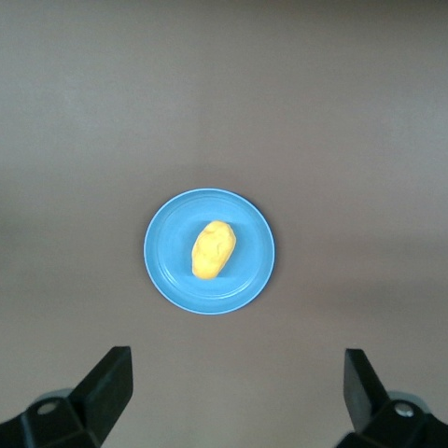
Q1. To tap the potato on the edge farthest from the gripper, which edge should the gripper aim for, left or right as seen by the camera?
A1. Left.

Q2. Suppose the picture is rotated 180 degrees. Which side of the gripper would the potato then be on, right or left?
A2. Right.

